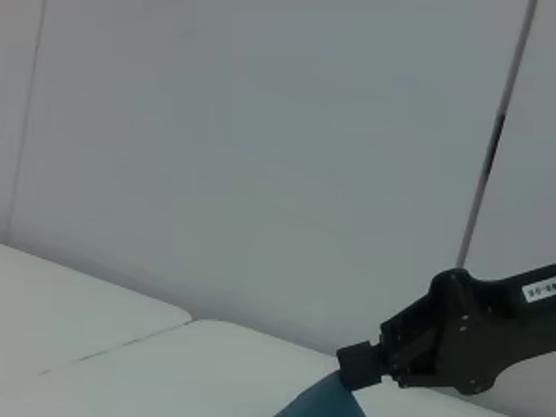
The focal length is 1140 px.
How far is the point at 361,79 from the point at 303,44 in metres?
0.052

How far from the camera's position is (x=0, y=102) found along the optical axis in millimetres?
960

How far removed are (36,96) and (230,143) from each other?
0.177m

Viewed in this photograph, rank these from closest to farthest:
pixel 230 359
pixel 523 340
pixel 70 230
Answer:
pixel 523 340
pixel 230 359
pixel 70 230

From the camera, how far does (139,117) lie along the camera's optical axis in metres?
0.915

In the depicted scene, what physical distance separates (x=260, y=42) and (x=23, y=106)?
0.217 meters

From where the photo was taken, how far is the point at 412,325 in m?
0.608

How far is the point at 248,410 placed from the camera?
0.704 metres

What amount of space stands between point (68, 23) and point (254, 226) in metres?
0.225

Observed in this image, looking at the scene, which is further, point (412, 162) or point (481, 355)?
point (412, 162)

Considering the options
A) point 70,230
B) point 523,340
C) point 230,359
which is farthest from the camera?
point 70,230

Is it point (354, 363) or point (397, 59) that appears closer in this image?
point (354, 363)

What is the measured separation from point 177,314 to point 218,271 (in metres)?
0.052

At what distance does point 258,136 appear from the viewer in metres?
0.881

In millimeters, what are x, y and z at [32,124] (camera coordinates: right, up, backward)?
(-204, 70, -951)

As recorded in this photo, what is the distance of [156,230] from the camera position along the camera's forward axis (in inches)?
36.23

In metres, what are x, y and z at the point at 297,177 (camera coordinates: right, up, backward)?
(0.015, 0.023, -0.873)

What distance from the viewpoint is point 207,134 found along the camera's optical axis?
2.938 feet

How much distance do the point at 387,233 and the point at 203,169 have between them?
15.5 centimetres

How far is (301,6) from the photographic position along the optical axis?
33.80 inches

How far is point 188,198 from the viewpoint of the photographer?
907 mm

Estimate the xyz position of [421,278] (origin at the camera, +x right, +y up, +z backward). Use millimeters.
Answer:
(105, -52, -845)

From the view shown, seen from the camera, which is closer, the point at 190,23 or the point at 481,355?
the point at 481,355
